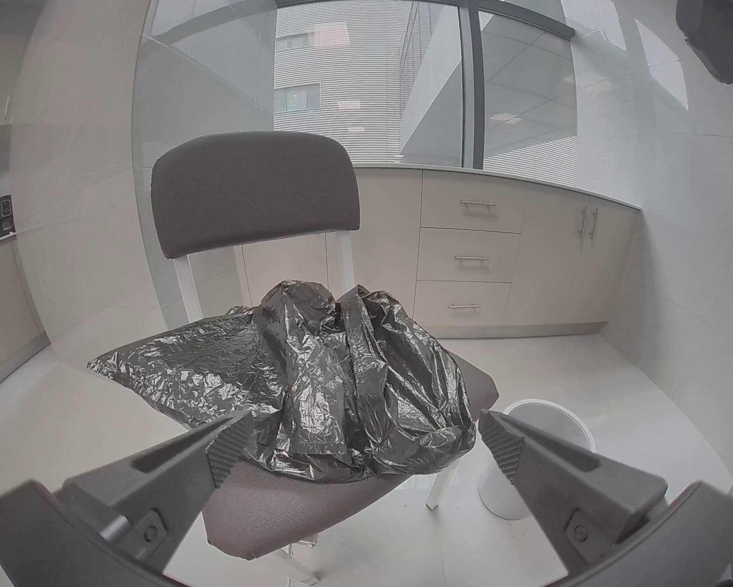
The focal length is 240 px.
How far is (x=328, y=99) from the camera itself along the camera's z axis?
1.194m

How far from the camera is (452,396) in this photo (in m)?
0.239

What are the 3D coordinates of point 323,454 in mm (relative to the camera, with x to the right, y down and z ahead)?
(-34, 129, 171)

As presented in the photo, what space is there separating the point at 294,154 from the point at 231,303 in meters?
0.794

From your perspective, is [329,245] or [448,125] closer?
[329,245]

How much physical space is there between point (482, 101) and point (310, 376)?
1584 mm

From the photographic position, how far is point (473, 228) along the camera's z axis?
0.920m

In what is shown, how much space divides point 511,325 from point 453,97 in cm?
131.5

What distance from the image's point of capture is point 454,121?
1.190 metres

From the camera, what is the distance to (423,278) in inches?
39.88

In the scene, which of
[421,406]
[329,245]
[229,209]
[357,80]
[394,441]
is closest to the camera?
[394,441]

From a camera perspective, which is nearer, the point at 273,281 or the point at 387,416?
the point at 387,416

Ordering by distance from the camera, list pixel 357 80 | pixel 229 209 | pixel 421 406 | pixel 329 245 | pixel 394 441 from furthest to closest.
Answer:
pixel 357 80, pixel 329 245, pixel 229 209, pixel 421 406, pixel 394 441

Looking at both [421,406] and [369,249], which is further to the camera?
[369,249]

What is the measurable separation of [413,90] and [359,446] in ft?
5.374

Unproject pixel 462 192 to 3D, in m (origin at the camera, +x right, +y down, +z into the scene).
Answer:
(0.375, -0.392, 0.867)

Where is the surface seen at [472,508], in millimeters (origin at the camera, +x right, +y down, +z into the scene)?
(269, 541, 453)

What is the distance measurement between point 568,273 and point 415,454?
4.136 ft

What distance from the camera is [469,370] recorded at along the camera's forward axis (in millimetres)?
319

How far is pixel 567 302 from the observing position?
1034 millimetres

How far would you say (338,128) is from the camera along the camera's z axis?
4.113 ft

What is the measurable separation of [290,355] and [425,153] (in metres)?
1.432

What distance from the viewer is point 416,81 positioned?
1.115 metres
